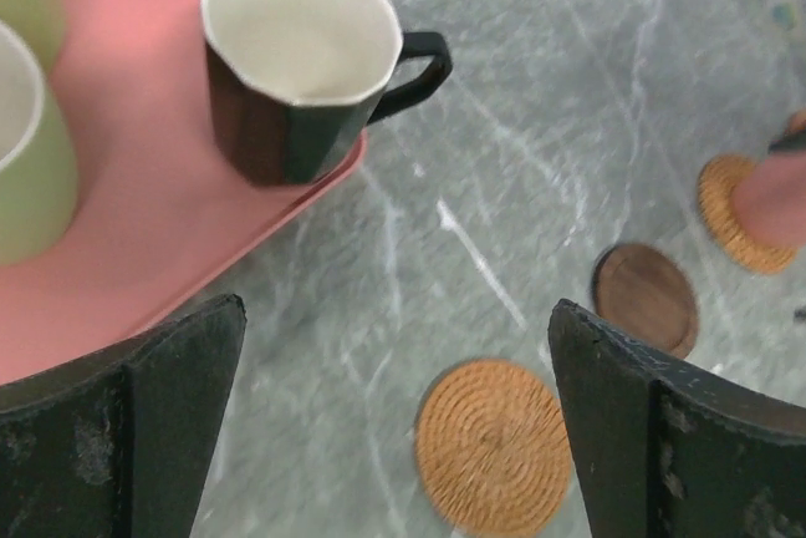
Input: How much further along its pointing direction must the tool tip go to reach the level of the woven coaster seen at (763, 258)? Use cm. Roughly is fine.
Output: 19
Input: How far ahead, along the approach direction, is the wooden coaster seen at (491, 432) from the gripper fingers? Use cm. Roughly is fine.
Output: 3
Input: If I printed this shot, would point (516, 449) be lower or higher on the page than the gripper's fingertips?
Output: lower
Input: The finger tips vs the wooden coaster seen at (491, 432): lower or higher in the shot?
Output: higher
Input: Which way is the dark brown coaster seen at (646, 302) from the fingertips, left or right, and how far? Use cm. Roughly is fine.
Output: right by 17
